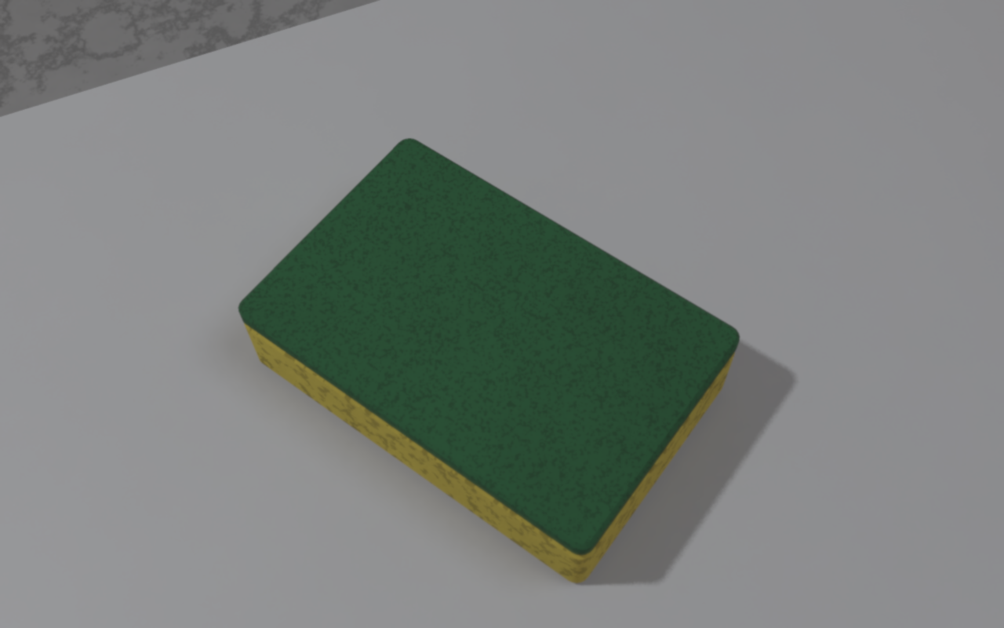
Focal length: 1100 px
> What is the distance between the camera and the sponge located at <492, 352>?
around 27.9 cm
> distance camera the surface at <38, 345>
around 31.5 cm
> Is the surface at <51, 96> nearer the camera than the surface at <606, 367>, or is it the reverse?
the surface at <606, 367>
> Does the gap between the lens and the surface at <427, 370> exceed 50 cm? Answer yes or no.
no
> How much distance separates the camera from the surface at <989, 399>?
around 30.3 cm
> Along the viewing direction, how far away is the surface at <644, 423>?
around 26.8 cm
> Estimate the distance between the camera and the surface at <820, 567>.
around 27.9 cm
